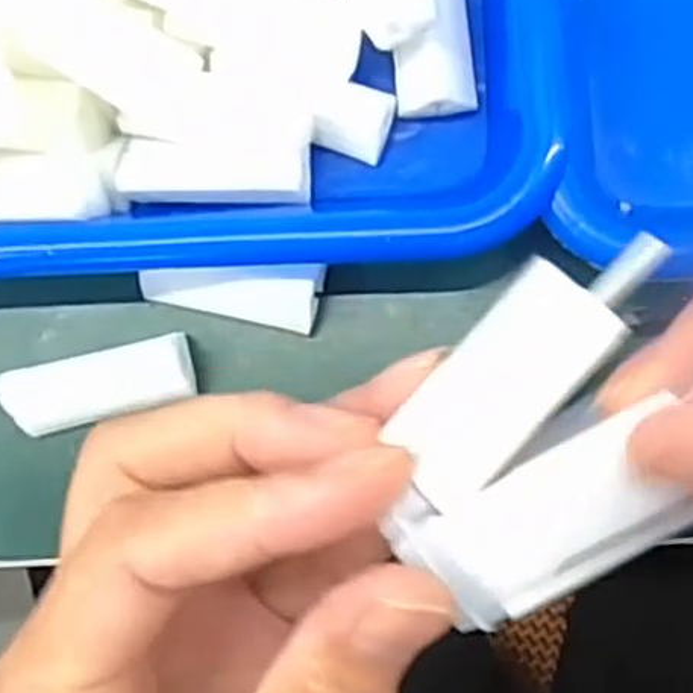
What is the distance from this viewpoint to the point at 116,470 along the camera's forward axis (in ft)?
0.622

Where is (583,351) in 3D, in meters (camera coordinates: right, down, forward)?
(0.041, 0.001, 0.165)

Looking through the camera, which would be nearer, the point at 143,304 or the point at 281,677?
the point at 281,677

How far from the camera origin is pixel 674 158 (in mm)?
245

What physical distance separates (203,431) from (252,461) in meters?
0.012

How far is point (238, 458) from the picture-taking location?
18.3 cm

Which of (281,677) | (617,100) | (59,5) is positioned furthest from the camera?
(617,100)

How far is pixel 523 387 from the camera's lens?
16.7cm

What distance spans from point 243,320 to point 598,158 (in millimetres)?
102

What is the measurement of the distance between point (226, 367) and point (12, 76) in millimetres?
89

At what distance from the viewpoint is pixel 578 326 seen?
166 mm

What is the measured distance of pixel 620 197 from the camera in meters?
0.245

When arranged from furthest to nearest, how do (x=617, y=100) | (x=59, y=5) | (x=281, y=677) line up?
(x=617, y=100)
(x=59, y=5)
(x=281, y=677)

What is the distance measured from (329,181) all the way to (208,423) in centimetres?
9.0

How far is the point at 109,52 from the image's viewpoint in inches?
9.23

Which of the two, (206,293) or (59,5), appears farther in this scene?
(206,293)

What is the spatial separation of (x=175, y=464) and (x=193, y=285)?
0.257 ft

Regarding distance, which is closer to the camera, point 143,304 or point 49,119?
point 49,119

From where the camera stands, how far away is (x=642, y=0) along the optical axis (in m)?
0.250

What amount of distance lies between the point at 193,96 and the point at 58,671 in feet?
0.459

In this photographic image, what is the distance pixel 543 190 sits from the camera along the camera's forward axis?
0.224 meters

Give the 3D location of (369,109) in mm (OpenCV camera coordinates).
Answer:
(6, -59, 242)

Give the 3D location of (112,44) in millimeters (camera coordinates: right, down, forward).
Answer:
(-54, -71, 234)
